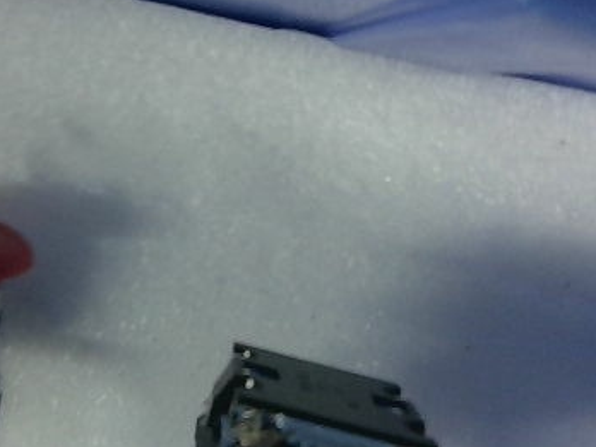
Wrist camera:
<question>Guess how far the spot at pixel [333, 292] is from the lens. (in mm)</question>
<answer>218 millimeters</answer>
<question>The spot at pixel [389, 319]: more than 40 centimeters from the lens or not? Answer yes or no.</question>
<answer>No</answer>
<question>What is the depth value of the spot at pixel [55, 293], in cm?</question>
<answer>21.1 centimeters</answer>
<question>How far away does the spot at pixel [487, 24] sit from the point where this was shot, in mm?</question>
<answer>122 millimeters</answer>
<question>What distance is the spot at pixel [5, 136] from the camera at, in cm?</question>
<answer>20.1 centimeters</answer>
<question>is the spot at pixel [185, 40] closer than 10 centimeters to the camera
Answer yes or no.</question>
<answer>No</answer>
